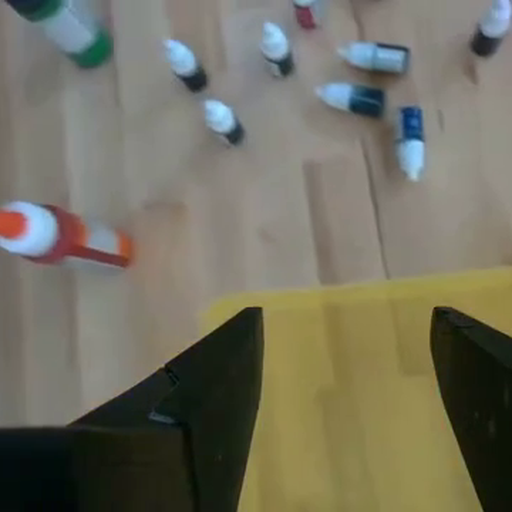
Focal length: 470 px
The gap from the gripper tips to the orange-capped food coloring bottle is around 8.2 inches.
